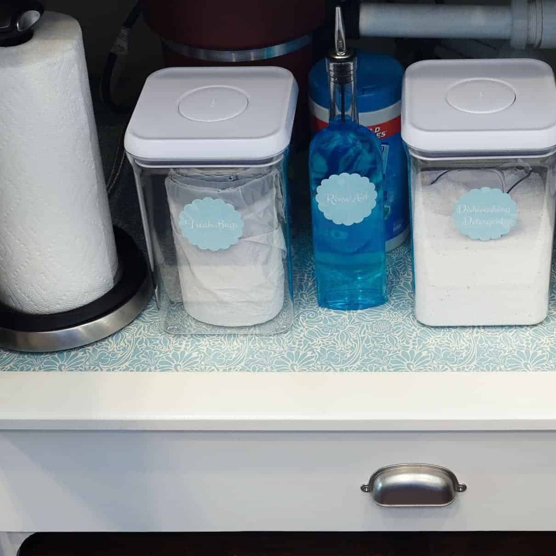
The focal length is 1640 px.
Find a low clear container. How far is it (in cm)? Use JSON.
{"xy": [216, 195], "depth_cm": 155.9}
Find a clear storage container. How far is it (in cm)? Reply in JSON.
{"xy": [481, 189], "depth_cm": 155.1}
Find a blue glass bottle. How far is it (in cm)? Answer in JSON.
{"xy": [348, 194], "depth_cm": 159.2}
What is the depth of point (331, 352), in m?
1.628
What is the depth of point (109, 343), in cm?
164.9
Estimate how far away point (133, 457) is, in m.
1.575
